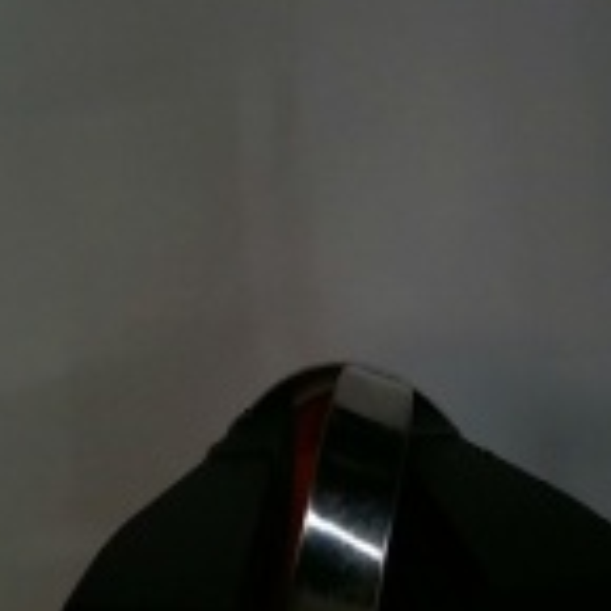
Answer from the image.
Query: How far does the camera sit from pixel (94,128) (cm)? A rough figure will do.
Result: 16 cm
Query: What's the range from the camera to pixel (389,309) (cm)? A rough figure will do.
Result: 15 cm
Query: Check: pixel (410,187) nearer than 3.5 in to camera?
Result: No
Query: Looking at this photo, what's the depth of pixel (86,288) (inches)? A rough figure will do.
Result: 6 in
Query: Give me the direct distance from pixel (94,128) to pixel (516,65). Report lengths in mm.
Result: 102 mm
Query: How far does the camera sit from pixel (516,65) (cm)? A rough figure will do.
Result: 16 cm
